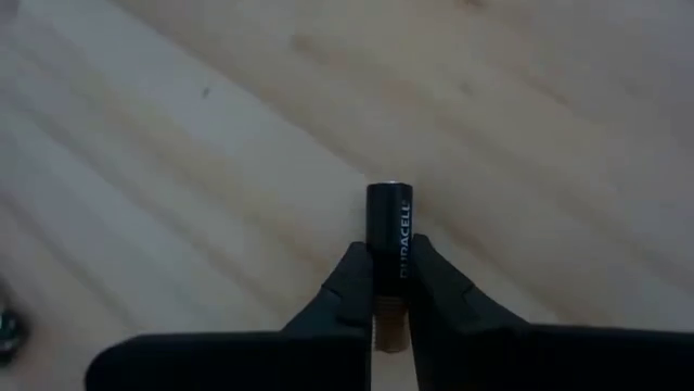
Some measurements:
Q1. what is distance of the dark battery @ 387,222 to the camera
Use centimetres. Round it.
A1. 9

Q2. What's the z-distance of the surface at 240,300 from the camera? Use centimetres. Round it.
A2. 12

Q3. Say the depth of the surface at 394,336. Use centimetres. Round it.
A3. 9

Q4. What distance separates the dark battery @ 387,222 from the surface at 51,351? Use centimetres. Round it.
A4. 13

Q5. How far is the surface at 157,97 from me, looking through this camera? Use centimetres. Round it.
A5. 12

